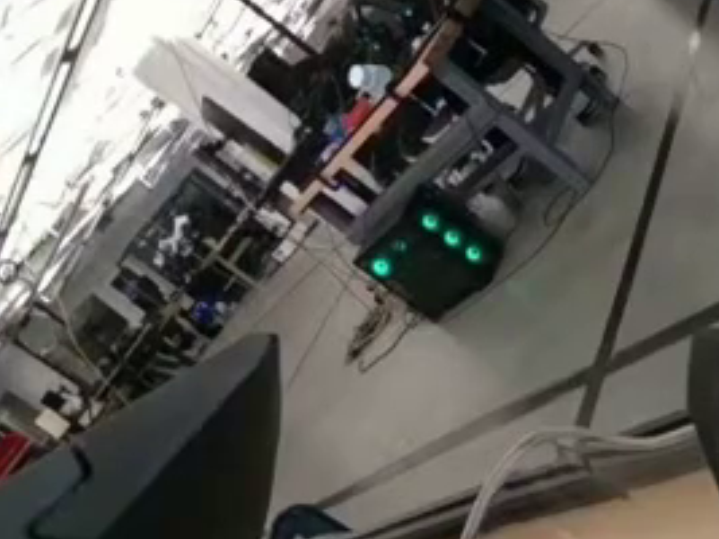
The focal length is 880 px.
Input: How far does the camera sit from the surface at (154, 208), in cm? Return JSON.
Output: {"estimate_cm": 481.3}
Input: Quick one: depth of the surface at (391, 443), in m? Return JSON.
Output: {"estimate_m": 3.601}
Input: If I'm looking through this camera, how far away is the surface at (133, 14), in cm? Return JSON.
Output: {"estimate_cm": 449.5}
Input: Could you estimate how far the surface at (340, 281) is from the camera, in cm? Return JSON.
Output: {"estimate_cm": 546.4}
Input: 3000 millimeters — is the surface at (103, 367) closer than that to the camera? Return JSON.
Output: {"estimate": false}
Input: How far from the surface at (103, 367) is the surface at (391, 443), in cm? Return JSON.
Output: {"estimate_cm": 205.8}
